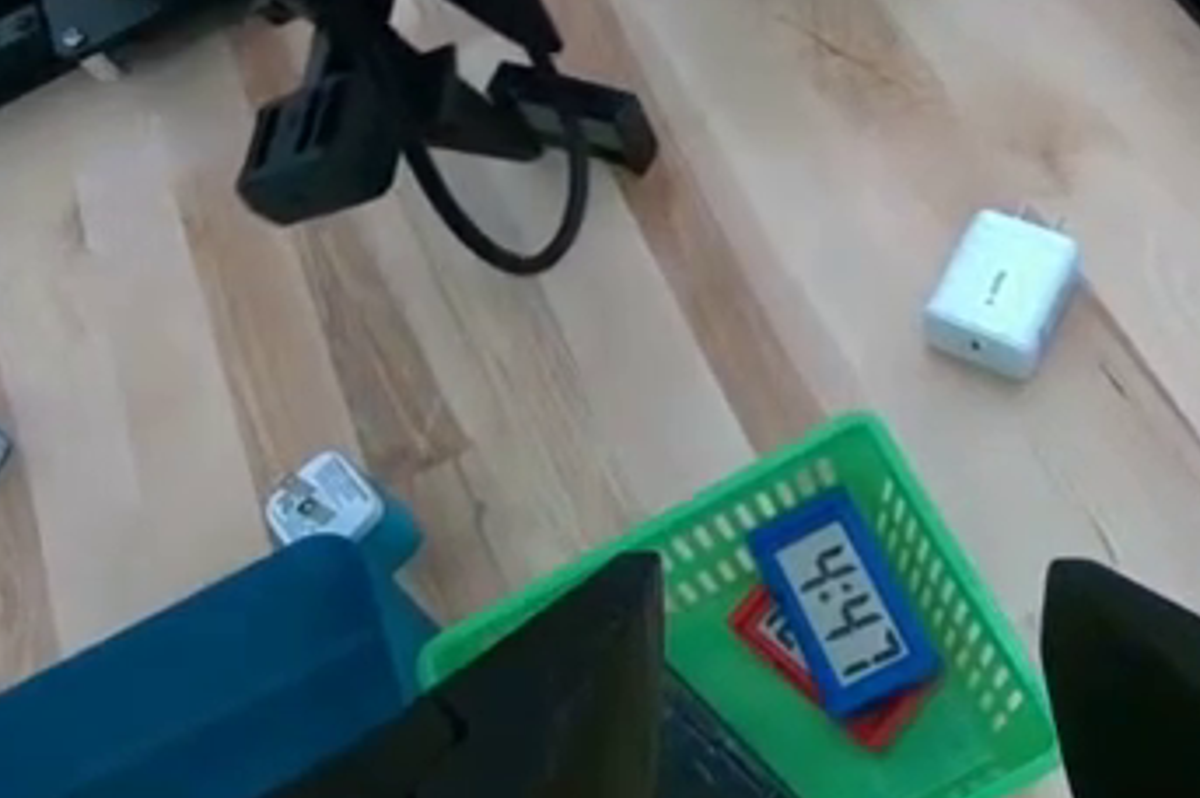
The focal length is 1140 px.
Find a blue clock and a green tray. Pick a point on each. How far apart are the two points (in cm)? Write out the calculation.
Blue clock: at (869, 652), depth ≈ 33.3 cm
Green tray: at (977, 722), depth ≈ 34.1 cm
Difference in the image plane ≈ 4.0 cm
Depth difference = 34.1 − 33.3 = 0.8 cm
Distance = √(difference in the image plane² + depth difference²) = √(4.0² + 0.8²) = 4.1 cm
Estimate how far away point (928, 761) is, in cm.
34.2
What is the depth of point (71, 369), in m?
0.471
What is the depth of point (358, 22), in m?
0.338
